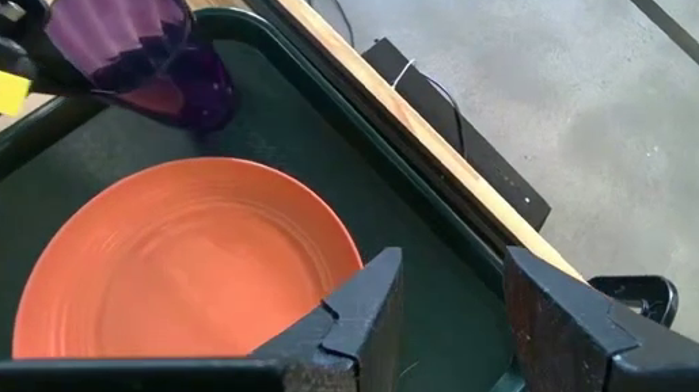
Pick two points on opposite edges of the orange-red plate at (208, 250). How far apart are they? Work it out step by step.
True span: about 23.1 cm
Edges: (39, 259), (357, 254)
Apparent span = sqrt((357 - 39)^2 + (259 - 254)^2) = 318 px
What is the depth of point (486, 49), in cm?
140.6
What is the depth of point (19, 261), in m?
0.345
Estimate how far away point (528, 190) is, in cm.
79.8
